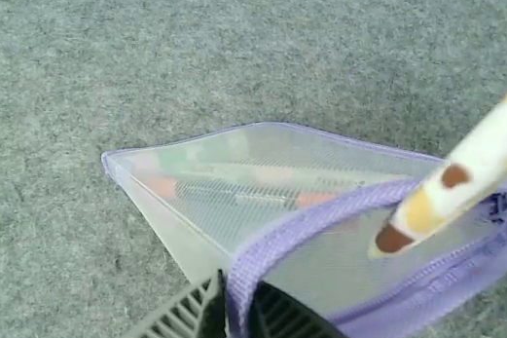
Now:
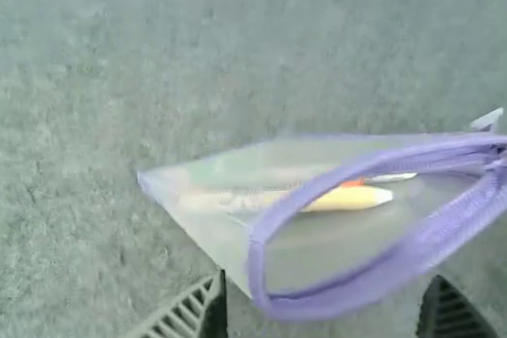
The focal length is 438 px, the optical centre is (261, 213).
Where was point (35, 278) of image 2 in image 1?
[25, 283]
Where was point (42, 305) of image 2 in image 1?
[32, 312]
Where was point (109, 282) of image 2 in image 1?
[104, 290]
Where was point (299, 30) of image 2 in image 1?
[310, 10]
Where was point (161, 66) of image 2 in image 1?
[159, 50]
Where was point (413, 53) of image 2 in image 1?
[434, 36]
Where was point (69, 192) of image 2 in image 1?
[60, 189]
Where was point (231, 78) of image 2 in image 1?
[235, 64]
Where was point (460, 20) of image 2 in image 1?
[486, 0]
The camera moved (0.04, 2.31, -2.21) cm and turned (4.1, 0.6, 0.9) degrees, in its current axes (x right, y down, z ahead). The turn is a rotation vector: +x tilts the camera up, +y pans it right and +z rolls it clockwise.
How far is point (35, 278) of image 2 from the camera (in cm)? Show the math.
Match in image 1: (25, 283)
Lens distortion: small
With the camera's turn undone = (25, 283) rotated by (-4.1, -0.6, -0.9) degrees = (17, 320)
Shift in y = 320 − 278 = 42 px
Pixels from centre = 320 − 213 = 107 px
Depth = (focal length × move down − pixels from centre × move ahead) ÷ shift = (438 × 2.31 − 107 × (-2.21)) ÷ 42 = (1011.78 − (-236.47)) ÷ 42 = 1248.25 ÷ 42 = 29.7 cm
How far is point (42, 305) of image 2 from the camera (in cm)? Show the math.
Match in image 1: (32, 312)
Lens distortion: small
With the camera's turn undone = (32, 312) rotated by (-4.1, -0.6, -0.9) degrees = (23, 350)
Shift in y = 350 − 305 = 45 px
Pixels from centre = 350 − 213 = 137 px
Depth = (focal length × move down − pixels from centre × move ahead) ÷ shift = (438 × 2.31 − 137 × (-2.21)) ÷ 45 = (1011.78 − (-302.77)) ÷ 45 = 1314.55 ÷ 45 = 29.2 cm
